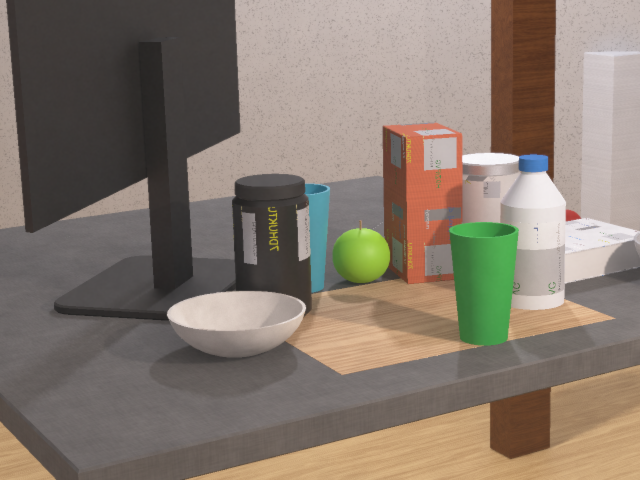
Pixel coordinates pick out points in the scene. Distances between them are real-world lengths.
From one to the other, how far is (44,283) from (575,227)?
2.063ft

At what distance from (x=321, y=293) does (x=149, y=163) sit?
235 mm

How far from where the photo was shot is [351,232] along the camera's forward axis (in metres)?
1.468

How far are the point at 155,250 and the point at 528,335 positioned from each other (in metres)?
0.423

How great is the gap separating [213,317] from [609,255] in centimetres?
47.2

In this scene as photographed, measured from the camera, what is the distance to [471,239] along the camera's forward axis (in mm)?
1222

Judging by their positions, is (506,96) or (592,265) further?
(506,96)

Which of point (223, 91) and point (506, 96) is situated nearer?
point (223, 91)

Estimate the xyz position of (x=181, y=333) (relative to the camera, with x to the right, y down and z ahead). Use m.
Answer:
(-0.129, 0.087, 1.225)

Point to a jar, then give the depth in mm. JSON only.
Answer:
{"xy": [272, 236], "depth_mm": 1313}

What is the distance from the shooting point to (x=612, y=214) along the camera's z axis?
3.926 m

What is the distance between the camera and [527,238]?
1.345 meters

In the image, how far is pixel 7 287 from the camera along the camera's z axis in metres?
1.507

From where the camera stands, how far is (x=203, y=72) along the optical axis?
61.93 inches

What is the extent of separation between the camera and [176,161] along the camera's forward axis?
1432 millimetres

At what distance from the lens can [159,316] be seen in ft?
4.469

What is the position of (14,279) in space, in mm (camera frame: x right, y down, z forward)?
(-359, 46, 1540)

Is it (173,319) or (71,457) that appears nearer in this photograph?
(71,457)

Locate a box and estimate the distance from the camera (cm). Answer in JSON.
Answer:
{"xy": [421, 199], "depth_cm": 145.1}
